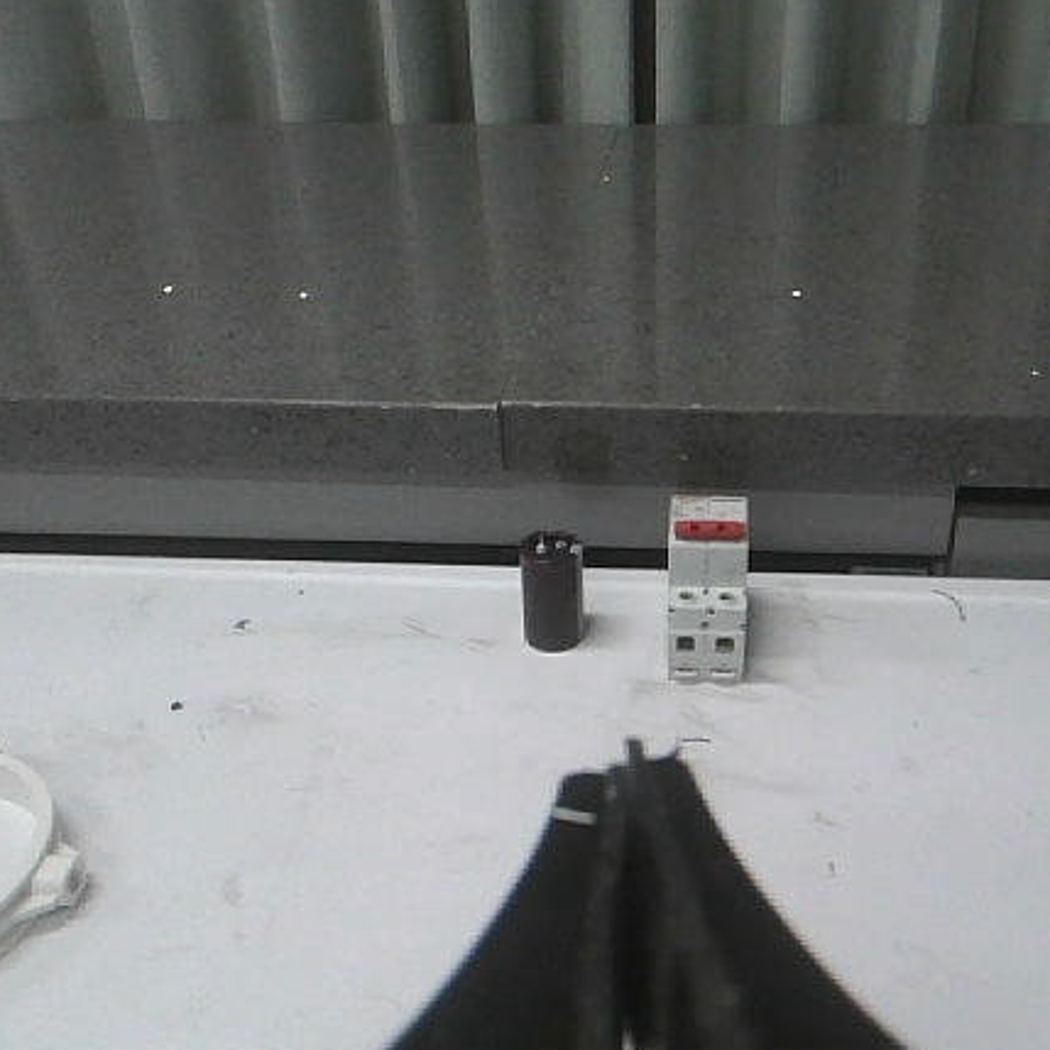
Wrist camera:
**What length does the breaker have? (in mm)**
83

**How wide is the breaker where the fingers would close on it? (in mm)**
34

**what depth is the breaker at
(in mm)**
527

